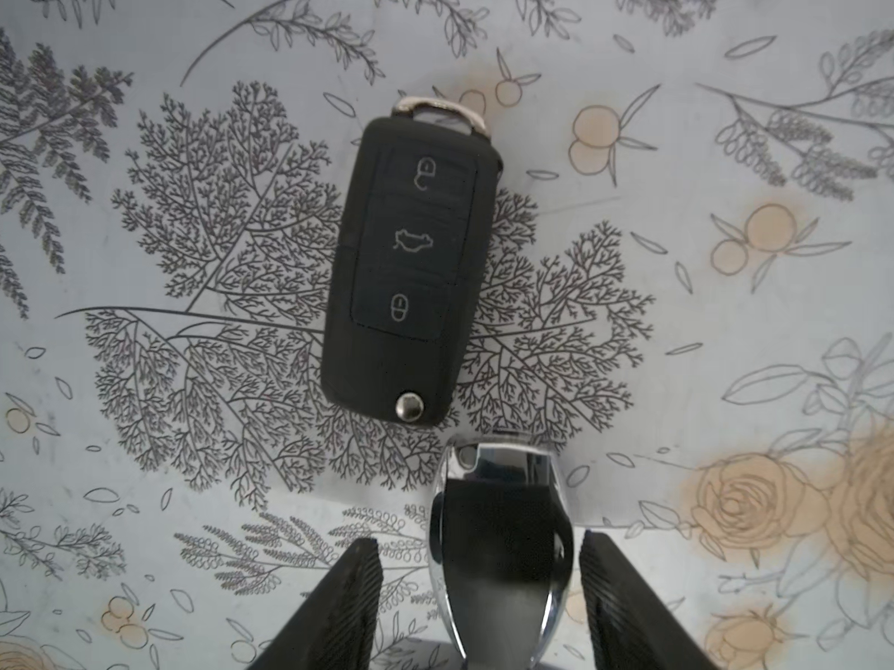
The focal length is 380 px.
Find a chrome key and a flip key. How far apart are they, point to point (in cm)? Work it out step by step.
Chrome key: pixel (504, 523), depth ~ 8.4 cm
Flip key: pixel (408, 267), depth ~ 8.1 cm
Difference across the image ~ 5.7 cm
Depth difference = 8.4 - 8.1 = 0.3 cm
Distance = sqrt(difference across the image**2 + depth difference**2) = sqrt(5.7**2 + 0.3**2) = 5.7 cm
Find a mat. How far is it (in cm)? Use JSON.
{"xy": [107, 173], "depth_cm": 10.0}
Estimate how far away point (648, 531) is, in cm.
10.3
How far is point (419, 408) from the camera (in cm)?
8.6
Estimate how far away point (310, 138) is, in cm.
9.5
